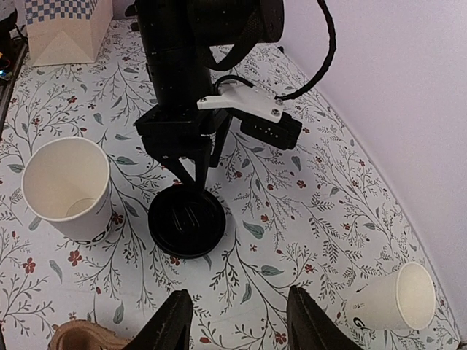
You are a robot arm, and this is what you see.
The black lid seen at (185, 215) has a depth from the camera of 293 millimetres.
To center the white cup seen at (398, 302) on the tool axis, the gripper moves 178 millimetres right and 128 millimetres down.
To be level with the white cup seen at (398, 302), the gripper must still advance 63 millimetres.
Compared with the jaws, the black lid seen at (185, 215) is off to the left.
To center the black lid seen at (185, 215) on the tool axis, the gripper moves 60 millimetres left and 84 millimetres down.
